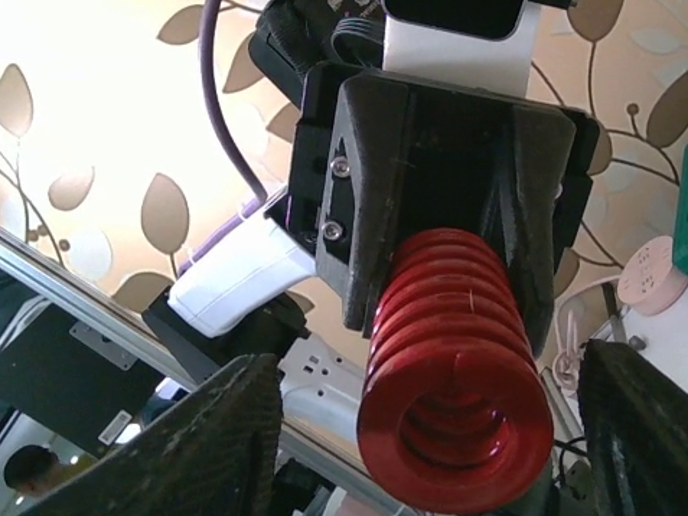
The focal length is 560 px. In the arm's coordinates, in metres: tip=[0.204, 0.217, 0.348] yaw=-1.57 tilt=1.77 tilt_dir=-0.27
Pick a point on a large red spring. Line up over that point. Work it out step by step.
Large red spring: at (455, 421)
Where the gripper would land: (435, 385)
Offset right in the image ≈ -0.002 m
Offset up in the image ≈ -0.004 m
Image right, in the arm's axes = (cos(yaw), sin(yaw)) = (cos(-1.57), sin(-1.57)) = (0.001, -1.000)
Image up, in the arm's axes = (-sin(yaw), cos(yaw)) = (1.000, 0.001)
Move = offset right × image right + offset up × image up = -0.002 × (0.001, -1.000) + (-0.004) × (1.000, 0.001) = (-0.004, 0.002) m
Target = tip + move = (0.204, 0.217) + (-0.004, 0.002) = (0.200, 0.219) m
Distance to move = √((-0.004)² + 0.002²) = 0.004 m
Lined up before moving (within 0.02 m)? 0.004 < 0.02, so yes
